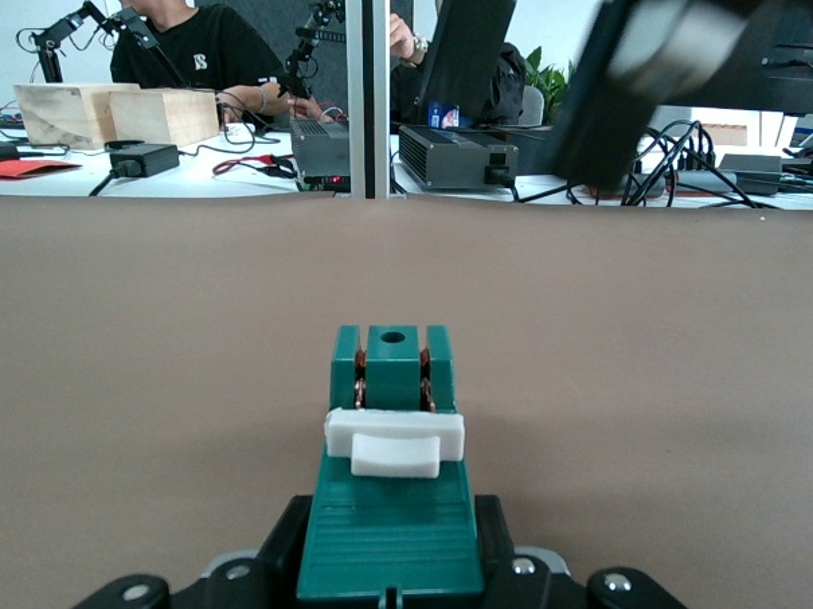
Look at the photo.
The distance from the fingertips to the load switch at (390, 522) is 36 mm.
